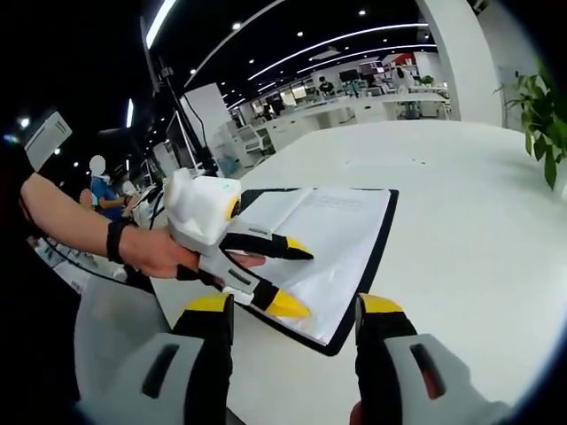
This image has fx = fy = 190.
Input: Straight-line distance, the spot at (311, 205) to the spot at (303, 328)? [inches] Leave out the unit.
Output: 9.9
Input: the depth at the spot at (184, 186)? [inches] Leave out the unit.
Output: 5.6
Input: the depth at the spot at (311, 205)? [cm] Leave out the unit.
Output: 38.5
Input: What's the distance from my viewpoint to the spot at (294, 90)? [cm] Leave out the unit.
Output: 490.9
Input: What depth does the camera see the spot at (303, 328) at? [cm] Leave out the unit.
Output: 18.1
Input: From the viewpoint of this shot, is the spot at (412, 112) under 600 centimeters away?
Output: Yes.
